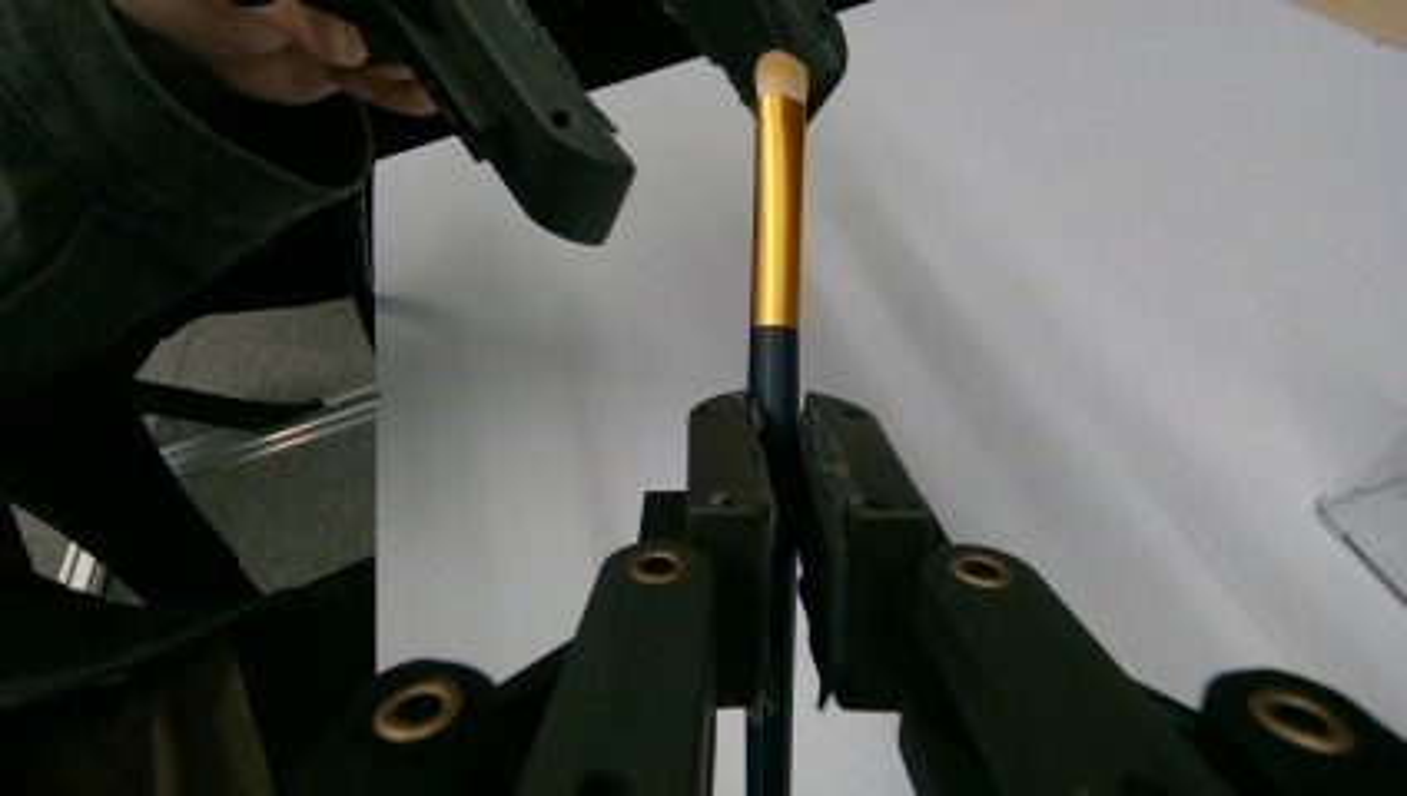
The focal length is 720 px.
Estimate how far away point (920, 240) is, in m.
0.319
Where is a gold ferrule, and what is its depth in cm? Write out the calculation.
Pixel: (778, 107)
Edges: (773, 324), (781, 98)
Apparent size = √((781 - 773)² + (324 - 98)²) = 226 px
Actual size ≈ 2.9 cm
Depth = focal length · actual size / apparent size = 720 · 2.9 / 226 = 9.2 cm
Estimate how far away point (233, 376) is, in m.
1.258
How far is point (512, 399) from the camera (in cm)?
30.4
